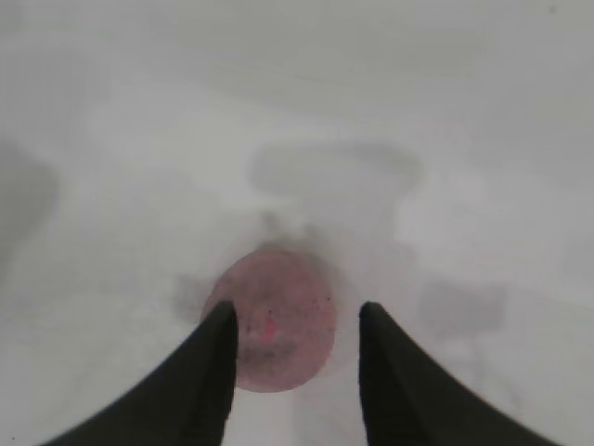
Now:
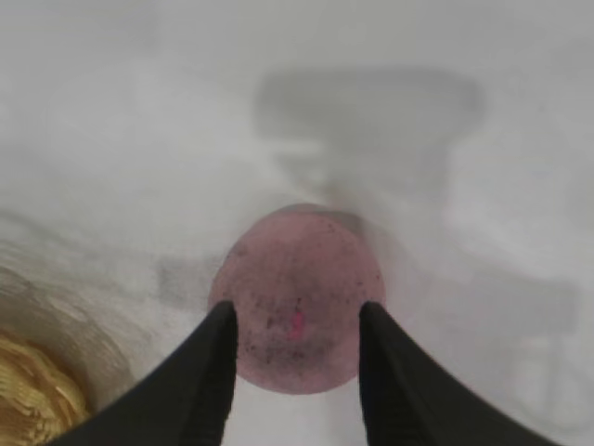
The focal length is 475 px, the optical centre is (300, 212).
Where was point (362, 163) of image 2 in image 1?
[320, 214]
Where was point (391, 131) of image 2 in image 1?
[341, 191]
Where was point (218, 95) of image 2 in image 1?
[210, 161]
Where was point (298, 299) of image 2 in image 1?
[270, 312]
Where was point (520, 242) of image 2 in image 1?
[438, 276]
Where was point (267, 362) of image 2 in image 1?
[245, 362]
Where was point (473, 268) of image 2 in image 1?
[405, 297]
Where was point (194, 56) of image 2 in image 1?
[193, 132]
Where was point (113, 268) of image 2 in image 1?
[117, 299]
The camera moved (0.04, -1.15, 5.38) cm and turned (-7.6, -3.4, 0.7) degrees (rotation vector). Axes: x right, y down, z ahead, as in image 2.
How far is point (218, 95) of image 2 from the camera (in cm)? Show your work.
Same point in image 1: (210, 161)
Lens distortion: small
With the camera's turn undone = (210, 161) rotated by (7.6, 3.4, -0.7) degrees = (236, 98)
Shift in x = 236 - 218 = 18 px
Pixels from centre = 236 - 300 = -64 px
Depth = (focal length * move right - pixels from centre * move ahead) / shift = (475 * 0.04 - (-64) * 5.38) / 18 = (19 - (-344.32)) / 18 = 363.32 / 18 = 20.2 cm
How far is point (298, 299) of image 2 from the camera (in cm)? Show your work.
Same point in image 1: (270, 312)
Lens distortion: small
With the camera's turn undone = (270, 312) rotated by (7.6, 3.4, -0.7) degrees = (299, 248)
Shift in y = 248 - 299 = -51 px
Pixels from centre = 248 - 212 = 36 px
Depth = (focal length * move down - pixels from centre * move ahead) / shift = (475 * (-1.15) - 36 * 5.38) / (-51) = (-546.25 - 193.68) / (-51) = -739.93 / (-51) = 14.5 cm
